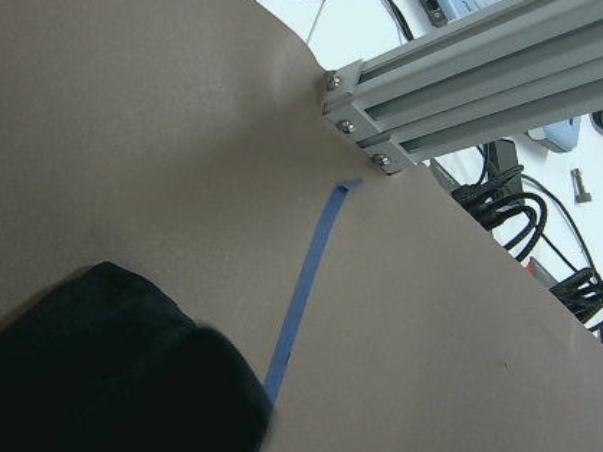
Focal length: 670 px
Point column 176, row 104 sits 30.8 cm from the camera.
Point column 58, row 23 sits 27.3 cm from the camera.
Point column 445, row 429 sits 40.4 cm from the camera.
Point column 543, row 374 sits 49.1 cm from the camera.
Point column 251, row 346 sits 31.6 cm from the camera.
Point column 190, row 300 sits 29.7 cm from the camera.
